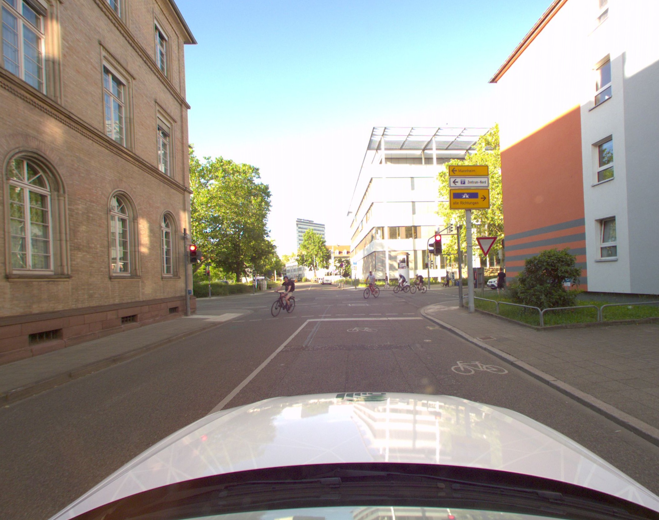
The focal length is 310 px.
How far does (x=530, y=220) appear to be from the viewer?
1421cm

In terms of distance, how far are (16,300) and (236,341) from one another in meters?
4.53

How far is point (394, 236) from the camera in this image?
169 feet

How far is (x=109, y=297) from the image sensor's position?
9.96 m

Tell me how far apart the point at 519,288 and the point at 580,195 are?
5.64m

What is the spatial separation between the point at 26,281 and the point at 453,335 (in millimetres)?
10011

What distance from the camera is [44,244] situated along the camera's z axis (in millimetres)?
8376

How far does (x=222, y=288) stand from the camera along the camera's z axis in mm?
37225

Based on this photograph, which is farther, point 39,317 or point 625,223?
point 625,223

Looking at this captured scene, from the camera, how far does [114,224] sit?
10821 millimetres

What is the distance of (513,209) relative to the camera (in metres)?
15.6

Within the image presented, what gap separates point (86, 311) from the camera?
8.97 metres

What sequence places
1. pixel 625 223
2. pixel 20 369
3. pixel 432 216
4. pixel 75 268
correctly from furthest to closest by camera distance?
1. pixel 432 216
2. pixel 625 223
3. pixel 75 268
4. pixel 20 369

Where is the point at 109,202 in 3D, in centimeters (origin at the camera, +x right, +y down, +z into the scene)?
(-670, -173, 1031)

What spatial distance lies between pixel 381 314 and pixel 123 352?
8.47 m

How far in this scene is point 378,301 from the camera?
18017 millimetres

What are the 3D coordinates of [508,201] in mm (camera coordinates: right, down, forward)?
(9804, -3114, 16020)

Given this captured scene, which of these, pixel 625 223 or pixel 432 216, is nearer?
pixel 625 223

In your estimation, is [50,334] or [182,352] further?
[50,334]

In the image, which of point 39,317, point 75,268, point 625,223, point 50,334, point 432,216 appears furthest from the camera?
point 432,216

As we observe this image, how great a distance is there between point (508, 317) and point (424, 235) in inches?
1573

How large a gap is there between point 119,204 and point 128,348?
5.80m

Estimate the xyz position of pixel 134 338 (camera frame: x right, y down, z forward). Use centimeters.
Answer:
(-548, 223, 921)
